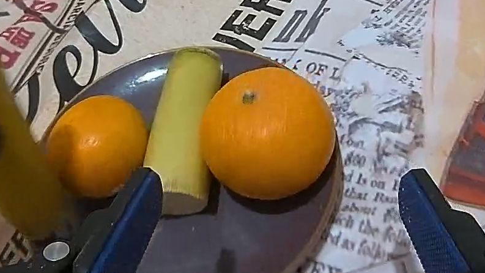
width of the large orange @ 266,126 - 6.3 cm
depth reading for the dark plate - 17.1 cm
